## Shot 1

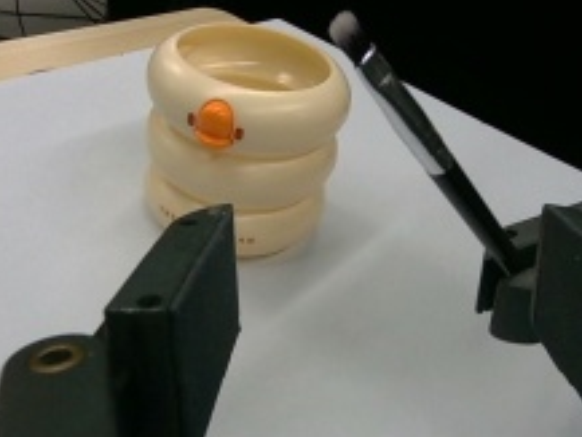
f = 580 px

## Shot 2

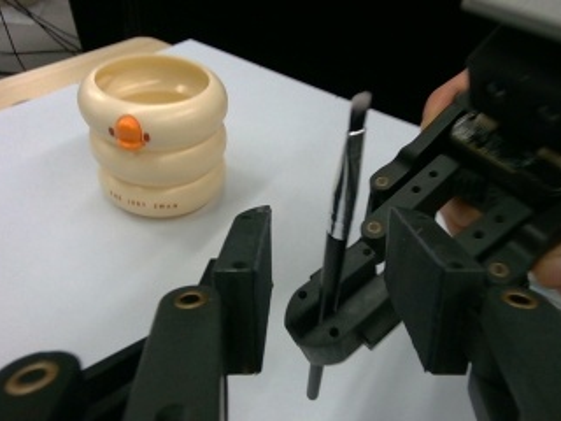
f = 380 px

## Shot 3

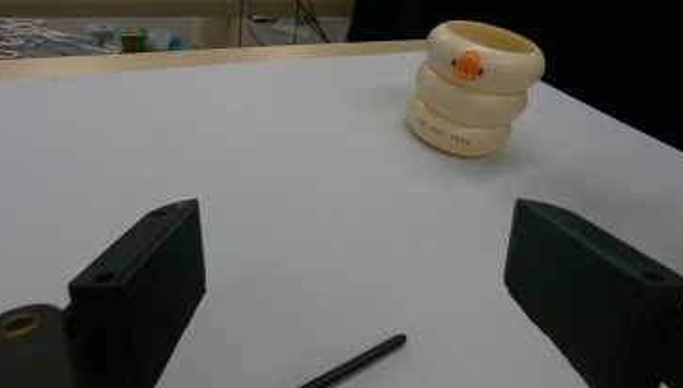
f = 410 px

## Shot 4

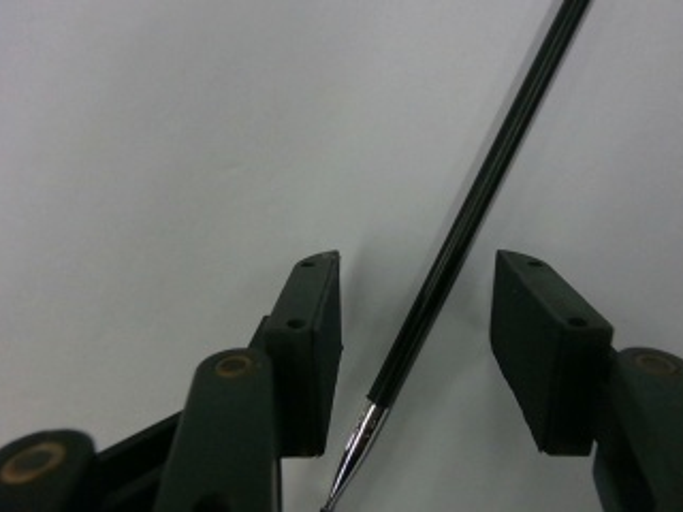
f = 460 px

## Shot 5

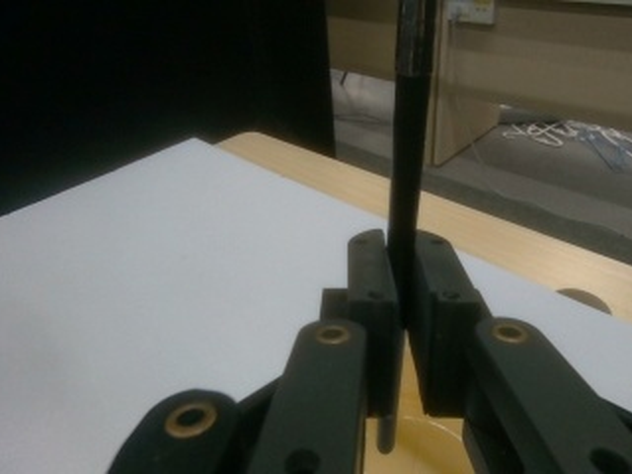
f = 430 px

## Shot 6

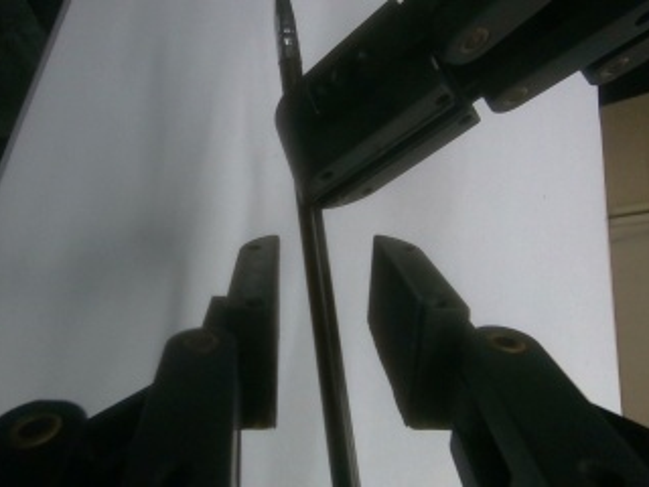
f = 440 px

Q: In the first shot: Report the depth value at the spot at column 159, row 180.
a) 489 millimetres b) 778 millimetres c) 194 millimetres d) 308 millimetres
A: d
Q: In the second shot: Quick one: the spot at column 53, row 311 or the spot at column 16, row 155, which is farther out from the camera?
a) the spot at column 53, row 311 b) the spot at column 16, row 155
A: b
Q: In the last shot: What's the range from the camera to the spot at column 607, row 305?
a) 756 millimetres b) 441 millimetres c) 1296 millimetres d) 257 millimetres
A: b
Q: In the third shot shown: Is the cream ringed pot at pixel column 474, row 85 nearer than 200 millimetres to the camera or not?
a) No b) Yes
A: a
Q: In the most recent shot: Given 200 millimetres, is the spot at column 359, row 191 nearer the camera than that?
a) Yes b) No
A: a
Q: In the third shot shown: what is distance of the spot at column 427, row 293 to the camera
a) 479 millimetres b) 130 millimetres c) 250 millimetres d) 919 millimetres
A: c
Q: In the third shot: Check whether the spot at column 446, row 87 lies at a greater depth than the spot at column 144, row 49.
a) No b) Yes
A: a
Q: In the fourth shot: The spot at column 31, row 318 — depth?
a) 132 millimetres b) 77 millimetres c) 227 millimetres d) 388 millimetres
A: a
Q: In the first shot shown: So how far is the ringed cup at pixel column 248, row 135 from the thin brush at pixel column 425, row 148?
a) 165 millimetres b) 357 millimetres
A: a
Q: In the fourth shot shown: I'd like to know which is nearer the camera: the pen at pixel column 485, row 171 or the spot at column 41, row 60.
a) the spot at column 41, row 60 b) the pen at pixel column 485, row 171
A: b
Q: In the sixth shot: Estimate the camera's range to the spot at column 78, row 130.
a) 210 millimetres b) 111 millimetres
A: b
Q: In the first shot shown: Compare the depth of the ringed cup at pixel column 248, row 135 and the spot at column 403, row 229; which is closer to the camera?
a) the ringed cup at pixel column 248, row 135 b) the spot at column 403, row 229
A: a
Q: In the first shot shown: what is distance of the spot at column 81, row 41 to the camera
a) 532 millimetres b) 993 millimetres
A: a
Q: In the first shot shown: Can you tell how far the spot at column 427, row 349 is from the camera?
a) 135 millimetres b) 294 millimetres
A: b
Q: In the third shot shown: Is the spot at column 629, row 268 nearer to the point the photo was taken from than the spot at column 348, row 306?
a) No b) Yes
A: b
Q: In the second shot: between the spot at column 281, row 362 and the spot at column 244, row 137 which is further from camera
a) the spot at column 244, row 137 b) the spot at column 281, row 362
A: a
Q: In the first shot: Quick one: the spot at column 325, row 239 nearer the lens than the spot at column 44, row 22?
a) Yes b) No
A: a
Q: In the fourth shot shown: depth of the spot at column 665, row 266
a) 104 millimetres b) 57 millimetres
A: a
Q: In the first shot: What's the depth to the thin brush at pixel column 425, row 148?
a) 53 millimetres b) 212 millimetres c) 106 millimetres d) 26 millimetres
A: c
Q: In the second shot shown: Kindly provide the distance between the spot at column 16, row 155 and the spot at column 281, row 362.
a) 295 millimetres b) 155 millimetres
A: a
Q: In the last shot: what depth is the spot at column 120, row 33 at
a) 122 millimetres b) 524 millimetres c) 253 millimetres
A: a
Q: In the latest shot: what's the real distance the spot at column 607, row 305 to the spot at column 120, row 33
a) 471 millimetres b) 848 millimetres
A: a
